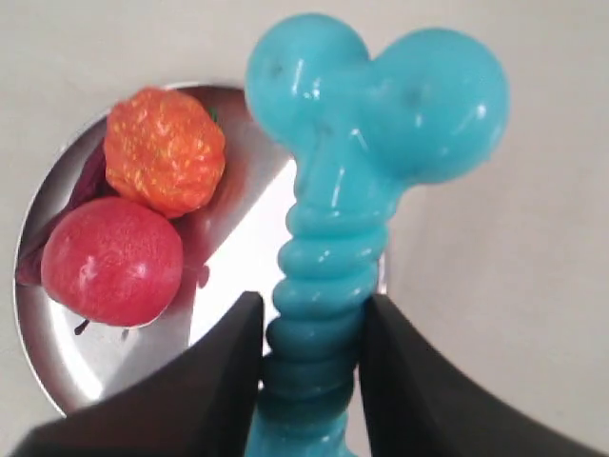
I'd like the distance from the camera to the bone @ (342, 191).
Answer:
Somewhere near 4 inches.
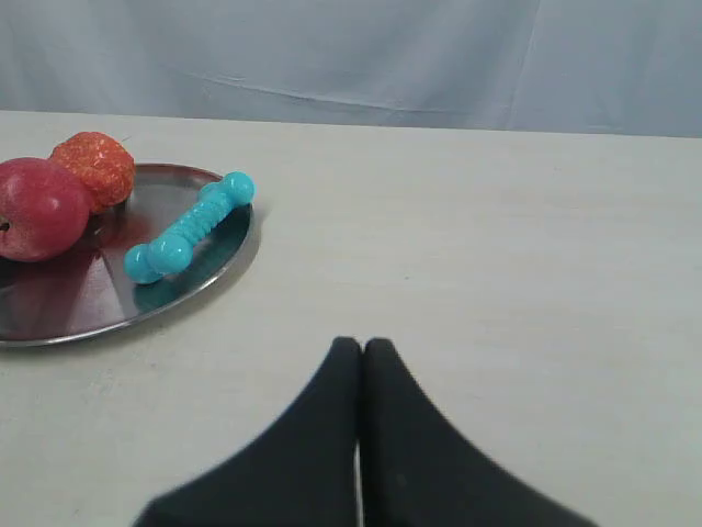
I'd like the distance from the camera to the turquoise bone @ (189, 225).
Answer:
Somewhere near 17 inches.
